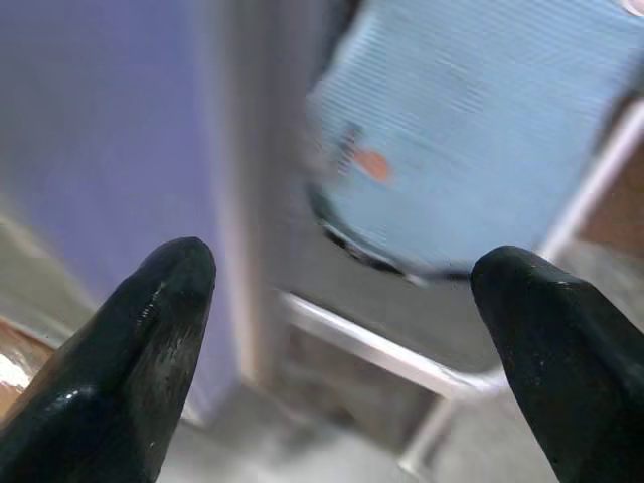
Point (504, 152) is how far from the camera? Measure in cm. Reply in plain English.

Looks like 38.3cm.

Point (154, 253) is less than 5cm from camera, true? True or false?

false

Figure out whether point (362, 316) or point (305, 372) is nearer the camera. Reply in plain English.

Point (362, 316) is the nearer one.

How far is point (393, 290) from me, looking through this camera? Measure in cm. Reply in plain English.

44.0cm or so.

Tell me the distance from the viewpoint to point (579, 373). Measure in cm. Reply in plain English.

It's roughly 6.5cm from the lens.

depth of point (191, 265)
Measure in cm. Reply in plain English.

Around 8.7cm.

